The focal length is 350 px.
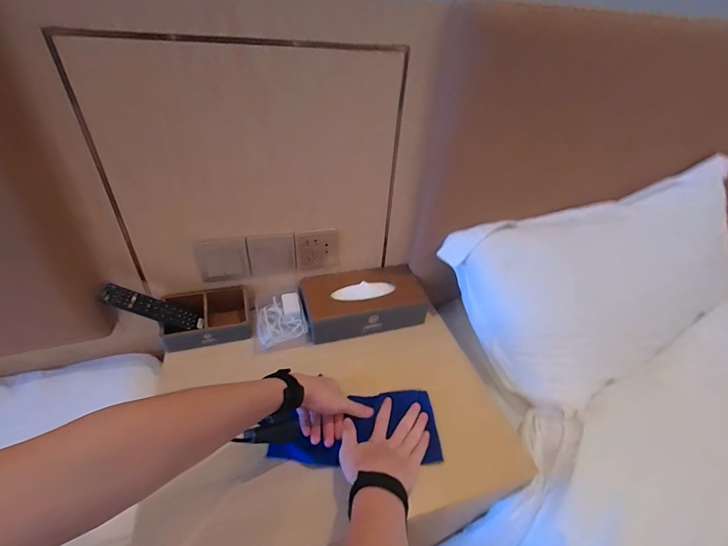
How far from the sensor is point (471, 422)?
0.549 m

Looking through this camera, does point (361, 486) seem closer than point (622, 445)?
Yes

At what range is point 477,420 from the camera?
551 millimetres

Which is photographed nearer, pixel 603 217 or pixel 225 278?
pixel 225 278

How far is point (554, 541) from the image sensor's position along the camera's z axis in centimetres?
50.2

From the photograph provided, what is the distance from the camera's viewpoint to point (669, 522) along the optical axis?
0.500 m

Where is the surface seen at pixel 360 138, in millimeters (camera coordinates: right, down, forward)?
(-6, -239, 624)

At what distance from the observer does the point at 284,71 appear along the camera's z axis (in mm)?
512

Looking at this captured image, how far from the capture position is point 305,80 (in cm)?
52.8

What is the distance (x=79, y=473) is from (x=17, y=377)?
1.946ft

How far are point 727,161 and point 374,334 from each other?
2.992ft

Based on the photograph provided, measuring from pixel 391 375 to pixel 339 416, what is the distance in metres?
0.126

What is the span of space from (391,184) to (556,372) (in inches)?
18.07

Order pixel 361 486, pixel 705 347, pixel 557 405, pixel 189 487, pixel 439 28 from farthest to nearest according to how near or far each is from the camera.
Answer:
1. pixel 705 347
2. pixel 557 405
3. pixel 439 28
4. pixel 189 487
5. pixel 361 486

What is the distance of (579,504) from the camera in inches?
20.32

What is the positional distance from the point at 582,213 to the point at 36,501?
2.987 feet

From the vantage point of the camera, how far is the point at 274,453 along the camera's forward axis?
511mm

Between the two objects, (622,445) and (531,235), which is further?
(531,235)

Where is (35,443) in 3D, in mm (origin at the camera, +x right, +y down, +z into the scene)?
(-239, 124, 255)

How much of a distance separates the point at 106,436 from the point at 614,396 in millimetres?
759

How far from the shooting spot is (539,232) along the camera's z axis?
702 millimetres

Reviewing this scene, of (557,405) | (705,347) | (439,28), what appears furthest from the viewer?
(705,347)

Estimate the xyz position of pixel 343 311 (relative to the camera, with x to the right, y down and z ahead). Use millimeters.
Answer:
(-40, 73, 677)
